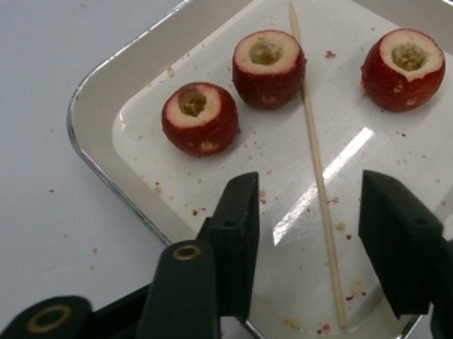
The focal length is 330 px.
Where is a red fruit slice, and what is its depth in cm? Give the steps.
Position in the image: (201, 129)
Opposite edges: (162, 120), (237, 120)
Apparent span = 237 - 162 = 75 px
Actual span ~ 2.8 cm
Depth = focal length * actual span / apparent span = 330 * 2.8 / 75 = 12.3 cm
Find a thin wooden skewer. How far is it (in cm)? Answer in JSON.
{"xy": [323, 197], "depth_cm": 12.4}
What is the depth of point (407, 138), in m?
0.132
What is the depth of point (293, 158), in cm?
13.1
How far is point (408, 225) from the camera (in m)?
0.067
